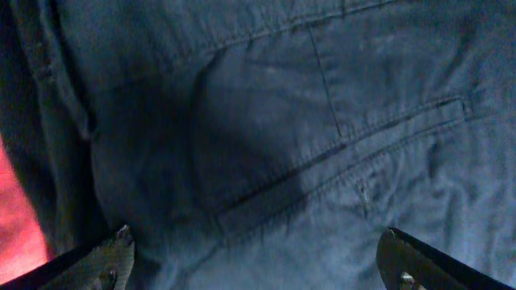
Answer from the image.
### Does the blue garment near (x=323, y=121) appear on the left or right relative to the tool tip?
right

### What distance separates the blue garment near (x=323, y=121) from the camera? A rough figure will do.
13 centimetres

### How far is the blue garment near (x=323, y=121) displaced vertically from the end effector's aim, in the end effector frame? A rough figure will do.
3 centimetres up

